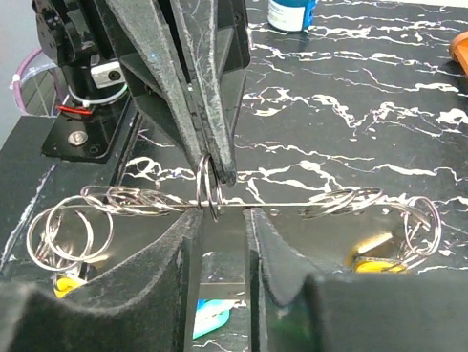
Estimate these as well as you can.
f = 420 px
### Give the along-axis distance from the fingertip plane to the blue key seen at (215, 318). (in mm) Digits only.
32

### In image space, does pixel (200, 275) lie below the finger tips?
yes

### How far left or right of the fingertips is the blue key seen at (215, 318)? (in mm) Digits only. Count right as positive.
-13

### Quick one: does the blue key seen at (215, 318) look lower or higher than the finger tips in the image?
lower

